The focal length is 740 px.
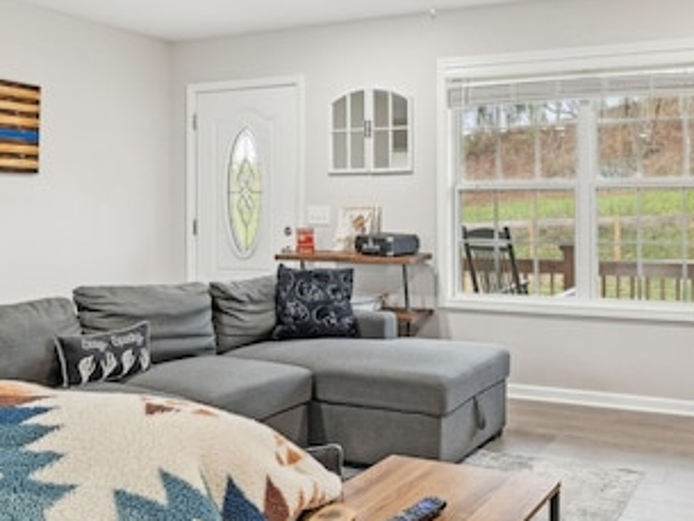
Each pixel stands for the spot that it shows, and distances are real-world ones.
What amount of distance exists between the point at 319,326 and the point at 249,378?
0.90 meters

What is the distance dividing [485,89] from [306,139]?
147 centimetres

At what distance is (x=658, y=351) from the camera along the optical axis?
4.27 metres

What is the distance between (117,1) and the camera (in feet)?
16.9

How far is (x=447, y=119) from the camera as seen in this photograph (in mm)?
5015

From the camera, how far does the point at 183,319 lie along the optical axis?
13.1 ft

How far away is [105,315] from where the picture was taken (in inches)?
150

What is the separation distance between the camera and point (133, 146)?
6066mm

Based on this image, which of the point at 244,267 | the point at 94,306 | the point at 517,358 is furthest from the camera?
the point at 244,267

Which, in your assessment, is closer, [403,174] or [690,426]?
[690,426]

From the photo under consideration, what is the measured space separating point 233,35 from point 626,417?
13.4 feet

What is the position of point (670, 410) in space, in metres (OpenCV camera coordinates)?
(1.94, 0.91, 4.22)

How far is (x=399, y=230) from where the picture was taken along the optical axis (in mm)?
5272

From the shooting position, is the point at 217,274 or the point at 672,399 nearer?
the point at 672,399

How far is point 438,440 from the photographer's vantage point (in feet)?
11.2

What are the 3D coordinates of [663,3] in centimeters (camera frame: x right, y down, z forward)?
(189, -155, 416)

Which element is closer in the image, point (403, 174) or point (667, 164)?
point (667, 164)

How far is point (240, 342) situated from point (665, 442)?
2.35 meters

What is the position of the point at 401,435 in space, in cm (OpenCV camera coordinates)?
(27, 82, 351)

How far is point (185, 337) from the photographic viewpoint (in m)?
3.99

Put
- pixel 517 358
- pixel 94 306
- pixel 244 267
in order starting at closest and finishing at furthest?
pixel 94 306 → pixel 517 358 → pixel 244 267

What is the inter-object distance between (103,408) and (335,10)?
14.1ft

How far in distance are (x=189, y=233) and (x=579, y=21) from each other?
3.51m
